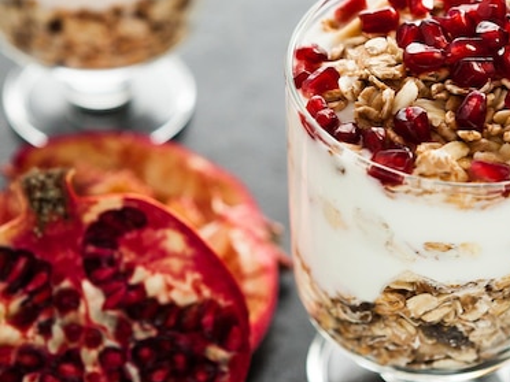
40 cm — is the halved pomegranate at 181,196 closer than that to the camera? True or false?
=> False
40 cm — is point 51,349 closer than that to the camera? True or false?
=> False
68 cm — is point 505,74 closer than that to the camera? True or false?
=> True
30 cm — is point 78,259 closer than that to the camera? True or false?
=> False
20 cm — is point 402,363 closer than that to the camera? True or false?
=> False
